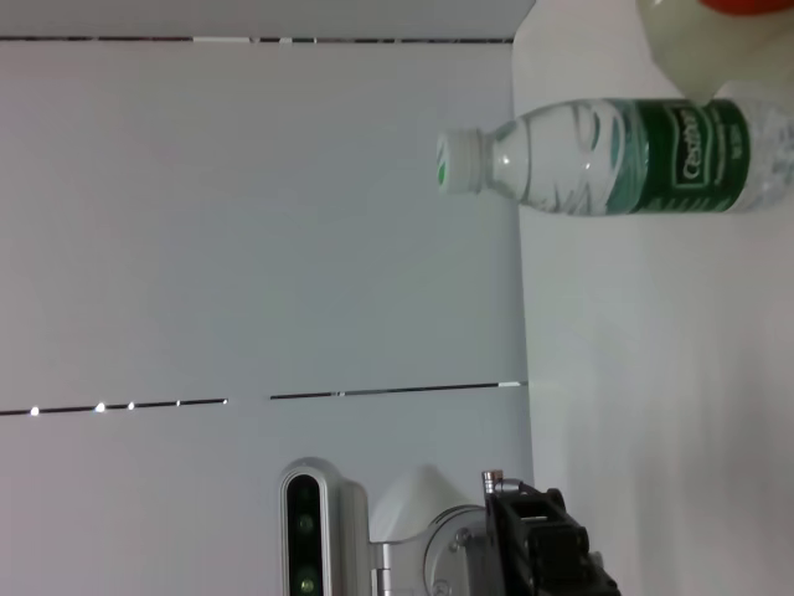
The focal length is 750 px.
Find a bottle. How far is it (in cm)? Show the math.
Pixel: (588, 155)
Opposite edges: (614, 99), (615, 213)
Size in the image = √((615 − 614)² + (213 − 99)²) = 114 px
Actual size ≈ 5.6 cm
Distance = focal length × actual size / size in the image = 750 × 5.6 / 114 = 36.8 cm
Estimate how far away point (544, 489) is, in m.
0.823
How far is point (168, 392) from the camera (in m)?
0.838
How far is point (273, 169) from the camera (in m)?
0.849
